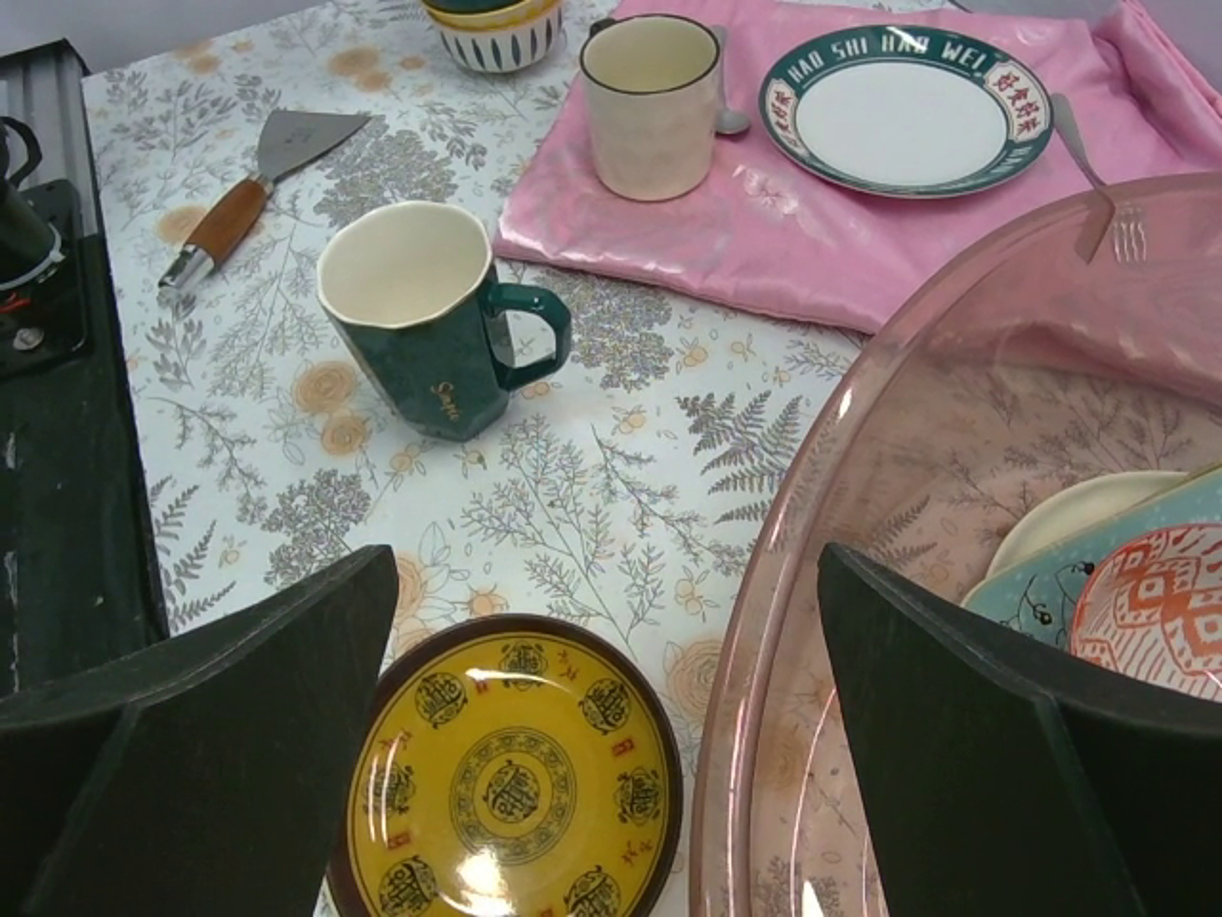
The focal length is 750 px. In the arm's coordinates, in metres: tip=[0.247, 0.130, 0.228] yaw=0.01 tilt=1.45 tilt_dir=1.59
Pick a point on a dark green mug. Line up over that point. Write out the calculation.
Dark green mug: pixel (426, 367)
Going straight down, the gripper lands at: (636, 772)
Gap right in the picture ≈ -0.095 m
Gap up in the picture ≈ 0.168 m
Picture right, in the arm's axes = (cos(yaw), sin(yaw)) = (cos(0.01), sin(0.01)) = (1.000, 0.010)
Picture up, in the arm's axes = (-sin(yaw), cos(yaw)) = (-0.010, 1.000)
Move = gap right × picture right + gap up × picture up = -0.095 × (1.000, 0.010) + 0.168 × (-0.010, 1.000) = (-0.097, 0.167) m
Target = tip + move = (0.247, 0.130) + (-0.097, 0.167) = (0.150, 0.297) m
Length of the move = √((-0.097)² + 0.167²) = 0.193 m
Already lined up (within 0.02 m)? 0.193 ≥ 0.02, so no
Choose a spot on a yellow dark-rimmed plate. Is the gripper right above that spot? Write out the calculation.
Yellow dark-rimmed plate: pixel (516, 791)
Going straight down, the gripper lands at: (636, 772)
Gap right in the picture ≈ -0.051 m
Gap up in the picture ≈ -0.006 m
Picture right, in the arm's axes = (cos(yaw), sin(yaw)) = (cos(0.01), sin(0.01)) = (1.000, 0.010)
Picture up, in the arm's axes = (-sin(yaw), cos(yaw)) = (-0.010, 1.000)
Move = gap right × picture right + gap up × picture up = -0.051 × (1.000, 0.010) + (-0.006) × (-0.010, 1.000) = (-0.051, -0.007) m
Target = tip + move = (0.247, 0.130) + (-0.051, -0.007) = (0.196, 0.123) m
Length of the move = √((-0.051)² + (-0.007)²) = 0.051 m
Lined up (within 0.02 m)? 0.051 ≥ 0.02, so no
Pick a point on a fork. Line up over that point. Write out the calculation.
Fork: pixel (1127, 214)
Going straight down, the gripper lands at: (636, 772)
Gap right in the picture ≈ 0.188 m
Gap up in the picture ≈ 0.162 m
Picture right, in the arm's axes = (cos(yaw), sin(yaw)) = (cos(0.01), sin(0.01)) = (1.000, 0.010)
Picture up, in the arm's axes = (-sin(yaw), cos(yaw)) = (-0.010, 1.000)
Move = gap right × picture right + gap up × picture up = 0.188 × (1.000, 0.010) + 0.162 × (-0.010, 1.000) = (0.186, 0.164) m
Target = tip + move = (0.247, 0.130) + (0.186, 0.164) = (0.433, 0.294) m
Length of the move = √(0.186² + 0.164²) = 0.248 m
Already lined up (within 0.02 m)? 0.248 ≥ 0.02, so no
